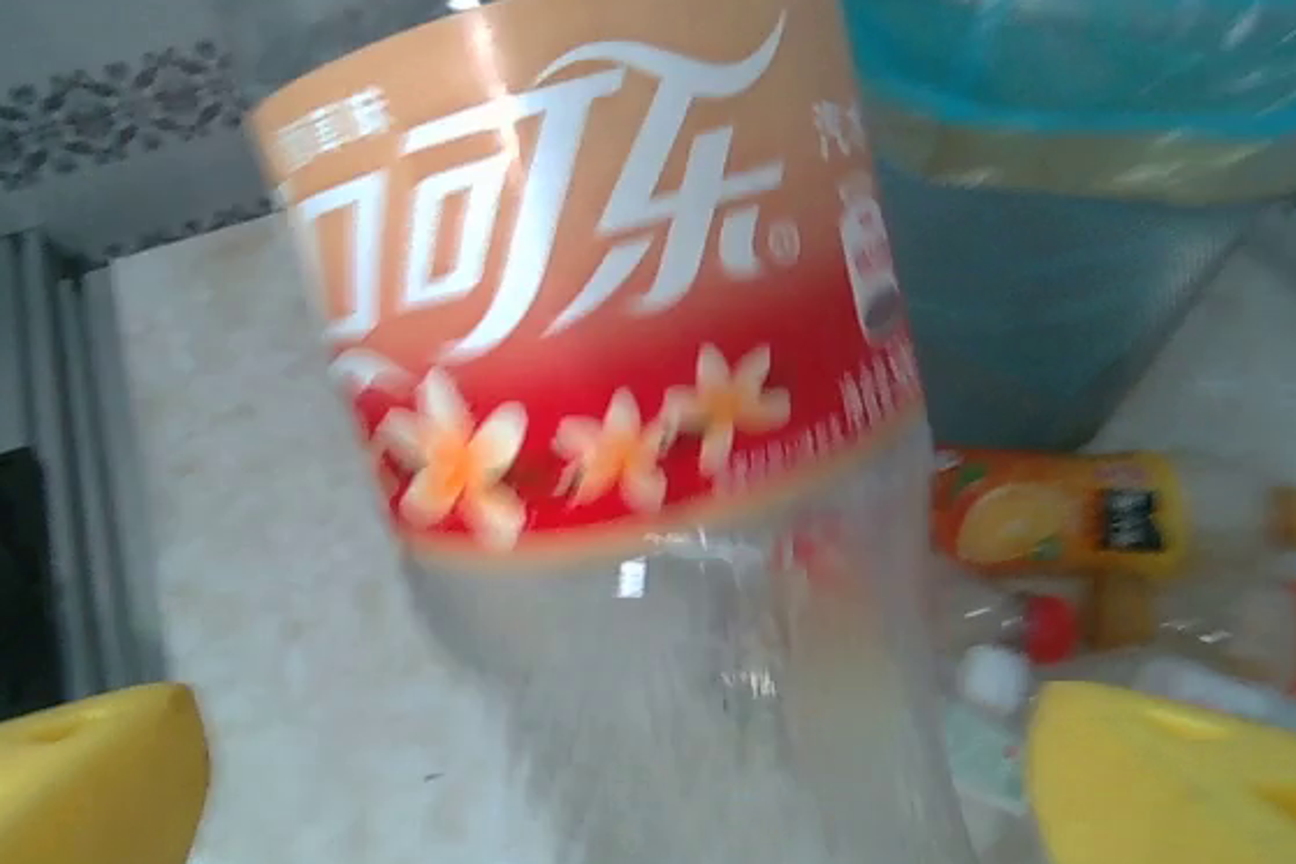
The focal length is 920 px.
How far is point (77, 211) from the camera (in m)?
0.66
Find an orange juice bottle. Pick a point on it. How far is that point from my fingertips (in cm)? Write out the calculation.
Where the fingertips would meet: pixel (618, 729), depth ≈ 9.3 cm
Orange juice bottle: pixel (1011, 513), depth ≈ 41.6 cm
Ahead = object depth - fingertip depth = 41.6 - 9.3 = 32.3 cm
Right of the fingertips ≈ 18.2 cm
Down from the fingertips ≈ 2.3 cm
Straight-line distance = √(ahead² + right² + down²) = √(32.3² + 18.2² + 2.3²) = 37.1 cm
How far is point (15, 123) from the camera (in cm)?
59.9
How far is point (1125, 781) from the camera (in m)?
0.08
